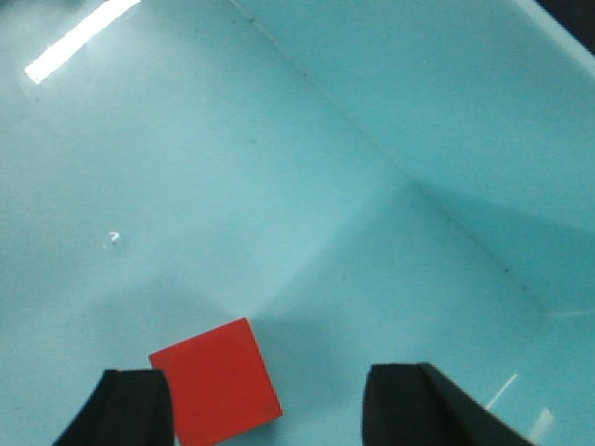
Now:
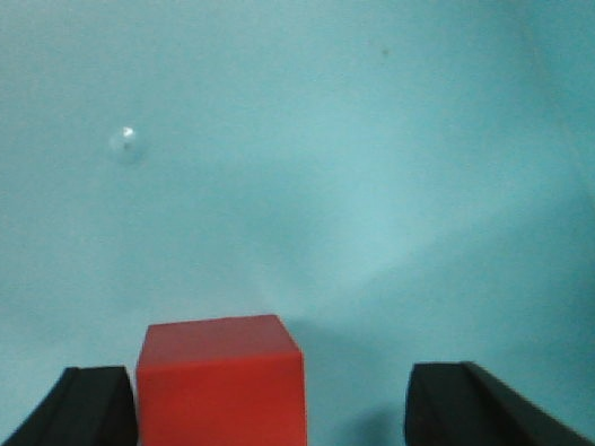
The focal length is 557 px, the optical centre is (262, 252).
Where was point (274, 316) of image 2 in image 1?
[239, 320]
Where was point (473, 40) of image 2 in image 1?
[306, 118]
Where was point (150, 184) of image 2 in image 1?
[134, 261]
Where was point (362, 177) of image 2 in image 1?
[267, 217]
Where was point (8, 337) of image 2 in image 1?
[70, 383]
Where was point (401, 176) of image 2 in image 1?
[291, 209]
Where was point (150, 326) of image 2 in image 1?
[157, 352]
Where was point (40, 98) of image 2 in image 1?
[55, 231]
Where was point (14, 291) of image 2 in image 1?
[66, 353]
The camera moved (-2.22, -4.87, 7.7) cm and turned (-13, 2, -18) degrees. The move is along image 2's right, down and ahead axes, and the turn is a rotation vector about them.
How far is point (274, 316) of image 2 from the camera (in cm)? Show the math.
Same point in image 1: (239, 320)
Lens distortion: small
Corrected for the turn = (239, 320) rotated by (13, -2, 18) degrees = (220, 182)
Disparity in y = 182 − 316 = -134 px
Pixels from centre = 182 − 252 = -70 px
Depth = (focal length × move down − pixels from centre × move ahead) / disparity = (557 × (-4.87) − (-70) × 7.7) / (-134) = (-2712.59 − (-539)) / (-134) = -2173.59 / (-134) = 16.2 cm
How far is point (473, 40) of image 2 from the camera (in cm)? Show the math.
Same point in image 1: (306, 118)
Lens distortion: small
Corrected for the turn = (306, 118) rotated by (13, -2, 18) degrees = (353, -4)
Disparity in x = 353 − 473 = -120 px
Pixels from centre = 353 − 262 = 91 px
Depth = (focal length × move right − pixels from centre × move ahead) / disparity = (557 × (-2.22) − 91 × 7.7) / (-120) = (-1236.54 − 700.7) / (-120) = -1937.24 / (-120) = 16.1 cm
